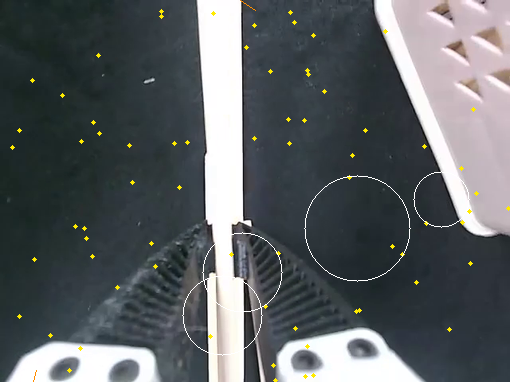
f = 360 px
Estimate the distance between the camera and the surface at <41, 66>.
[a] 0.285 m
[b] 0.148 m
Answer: [b] 0.148 m
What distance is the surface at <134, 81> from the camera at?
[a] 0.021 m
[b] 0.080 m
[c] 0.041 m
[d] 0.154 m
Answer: [d] 0.154 m
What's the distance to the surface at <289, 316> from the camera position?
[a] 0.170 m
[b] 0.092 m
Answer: [b] 0.092 m
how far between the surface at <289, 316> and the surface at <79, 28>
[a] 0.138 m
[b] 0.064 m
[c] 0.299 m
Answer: [a] 0.138 m
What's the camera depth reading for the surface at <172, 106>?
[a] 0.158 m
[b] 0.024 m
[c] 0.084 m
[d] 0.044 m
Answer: [a] 0.158 m
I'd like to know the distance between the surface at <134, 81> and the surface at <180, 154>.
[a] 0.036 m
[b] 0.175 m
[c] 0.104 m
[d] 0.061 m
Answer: [a] 0.036 m
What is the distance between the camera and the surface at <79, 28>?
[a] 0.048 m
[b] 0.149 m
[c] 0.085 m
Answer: [b] 0.149 m
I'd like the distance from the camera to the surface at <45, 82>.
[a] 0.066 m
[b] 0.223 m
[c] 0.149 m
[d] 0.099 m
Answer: [c] 0.149 m
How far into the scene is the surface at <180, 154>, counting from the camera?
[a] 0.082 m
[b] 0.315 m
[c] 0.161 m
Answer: [c] 0.161 m
